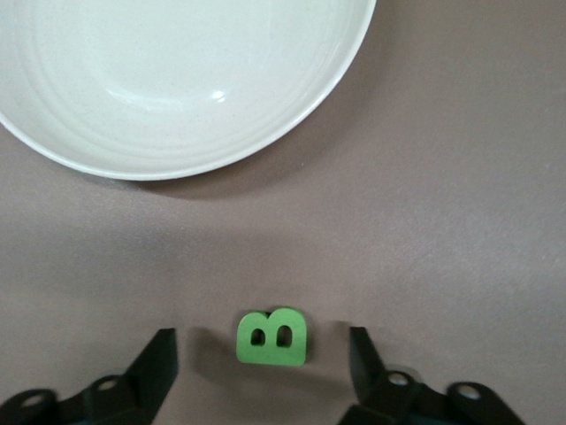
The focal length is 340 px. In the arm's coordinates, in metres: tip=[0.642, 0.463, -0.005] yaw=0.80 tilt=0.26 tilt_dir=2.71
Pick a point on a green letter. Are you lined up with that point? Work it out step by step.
Green letter: pixel (271, 338)
Going straight down, the gripper lands at: (262, 338)
Offset right in the image ≈ 0.006 m
Offset up in the image ≈ 0.002 m
Image right, in the arm's axes = (cos(yaw), sin(yaw)) = (cos(0.80), sin(0.80)) = (0.697, 0.717)
Image up, in the arm's axes = (-sin(yaw), cos(yaw)) = (-0.717, 0.697)
Move = offset right · image right + offset up · image up = 0.006 · (0.697, 0.717) + 0.002 · (-0.717, 0.697) = (0.003, 0.006) m
Goal = tip + move = (0.642, 0.463) + (0.003, 0.006) = (0.645, 0.469) m
Length of the move = √(0.003² + 0.006²) = 0.007 m
Lined up (within 0.02 m)? 0.007 < 0.02, so yes
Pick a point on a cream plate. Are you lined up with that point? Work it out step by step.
Cream plate: pixel (122, 88)
Going straight down, the gripper lands at: (262, 338)
Offset right in the image ≈ -0.068 m
Offset up in the image ≈ 0.123 m
Image right, in the arm's axes = (cos(yaw), sin(yaw)) = (cos(0.80), sin(0.80)) = (0.697, 0.717)
Image up, in the arm's axes = (-sin(yaw), cos(yaw)) = (-0.717, 0.697)
Move = offset right · image right + offset up · image up = -0.068 · (0.697, 0.717) + 0.123 · (-0.717, 0.697) = (-0.136, 0.037) m
Goal = tip + move = (0.642, 0.463) + (-0.136, 0.037) = (0.506, 0.500) m
Length of the move = √((-0.136)² + 0.037²) = 0.141 m
Lined up (within 0.02 m)? 0.141 ≥ 0.02, so no
